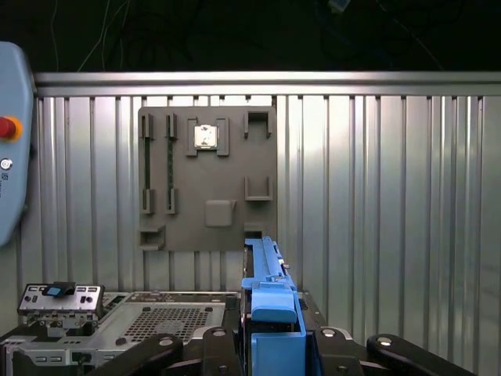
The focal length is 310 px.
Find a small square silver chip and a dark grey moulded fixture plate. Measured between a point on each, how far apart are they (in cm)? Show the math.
Small square silver chip: at (203, 136), depth ~ 45.3 cm
Dark grey moulded fixture plate: at (187, 188), depth ~ 46.6 cm
Difference in the image plane ~ 8.0 cm
Depth difference = 46.6 - 45.3 = 1.3 cm
Distance = sqrt(difference in the image plane**2 + depth difference**2) = sqrt(8.0**2 + 1.3**2) = 8.1 cm
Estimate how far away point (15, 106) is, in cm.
43.6
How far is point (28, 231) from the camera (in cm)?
47.7
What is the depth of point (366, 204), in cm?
47.9
